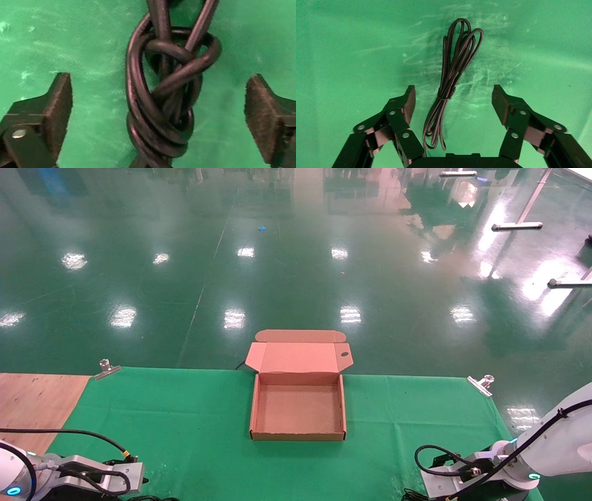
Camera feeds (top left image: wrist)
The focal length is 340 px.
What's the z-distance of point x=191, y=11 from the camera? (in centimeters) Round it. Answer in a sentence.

Looking through the camera, point x=191, y=11 is about 18 cm away.

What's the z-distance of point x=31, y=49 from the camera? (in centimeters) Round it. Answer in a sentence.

Looking through the camera, point x=31, y=49 is about 18 cm away.

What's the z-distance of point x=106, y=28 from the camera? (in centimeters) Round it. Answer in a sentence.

Looking through the camera, point x=106, y=28 is about 18 cm away.

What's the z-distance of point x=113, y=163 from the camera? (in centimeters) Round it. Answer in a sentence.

Looking through the camera, point x=113, y=163 is about 20 cm away.

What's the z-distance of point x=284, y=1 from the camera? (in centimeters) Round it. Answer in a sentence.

Looking through the camera, point x=284, y=1 is about 18 cm away.

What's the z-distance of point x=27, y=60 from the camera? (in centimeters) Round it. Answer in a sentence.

Looking through the camera, point x=27, y=60 is about 18 cm away.

